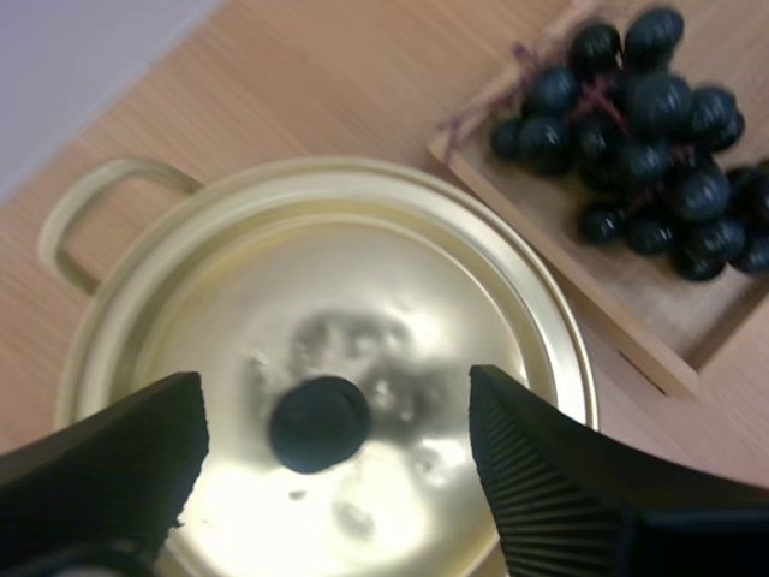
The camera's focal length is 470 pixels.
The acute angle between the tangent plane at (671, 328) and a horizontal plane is 1°.
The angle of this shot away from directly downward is 9°.
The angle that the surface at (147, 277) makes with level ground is 19°.
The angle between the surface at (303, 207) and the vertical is 53°.
